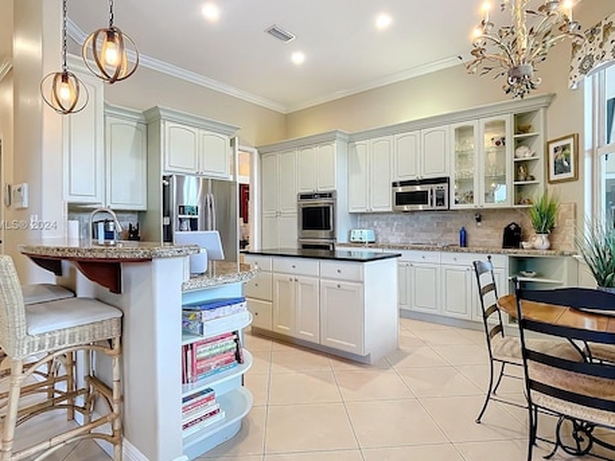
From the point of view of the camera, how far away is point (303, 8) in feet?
11.4

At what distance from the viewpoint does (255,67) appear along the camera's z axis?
4838mm

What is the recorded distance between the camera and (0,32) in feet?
12.8

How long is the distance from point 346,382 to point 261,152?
4.33 meters

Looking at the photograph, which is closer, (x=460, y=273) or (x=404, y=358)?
(x=404, y=358)

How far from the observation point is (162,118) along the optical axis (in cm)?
417

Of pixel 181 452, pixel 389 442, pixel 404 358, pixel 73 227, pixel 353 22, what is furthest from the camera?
pixel 353 22

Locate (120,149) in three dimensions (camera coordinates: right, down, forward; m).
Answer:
(-2.15, -0.94, 4.14)

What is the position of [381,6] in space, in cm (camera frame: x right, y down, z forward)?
(72, -218, 340)

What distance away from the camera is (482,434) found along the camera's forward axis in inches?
77.8

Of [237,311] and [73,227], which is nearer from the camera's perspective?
[237,311]

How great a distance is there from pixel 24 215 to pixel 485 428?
359 cm

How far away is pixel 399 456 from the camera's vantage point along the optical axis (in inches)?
71.1

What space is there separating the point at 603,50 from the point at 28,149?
4725 millimetres

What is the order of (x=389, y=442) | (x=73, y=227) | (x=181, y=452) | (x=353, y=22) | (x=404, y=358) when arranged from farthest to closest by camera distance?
(x=353, y=22)
(x=404, y=358)
(x=73, y=227)
(x=389, y=442)
(x=181, y=452)

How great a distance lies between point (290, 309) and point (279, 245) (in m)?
2.64

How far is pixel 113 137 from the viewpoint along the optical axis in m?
4.08

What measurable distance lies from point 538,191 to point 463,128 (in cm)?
112

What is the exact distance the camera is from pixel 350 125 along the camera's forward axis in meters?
5.68

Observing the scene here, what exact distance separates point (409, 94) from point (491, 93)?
112 centimetres

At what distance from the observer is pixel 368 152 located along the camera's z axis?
5.06m

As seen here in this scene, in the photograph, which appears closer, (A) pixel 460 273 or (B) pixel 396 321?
(B) pixel 396 321

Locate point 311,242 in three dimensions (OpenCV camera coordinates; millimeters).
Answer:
(72, 178, 5382)
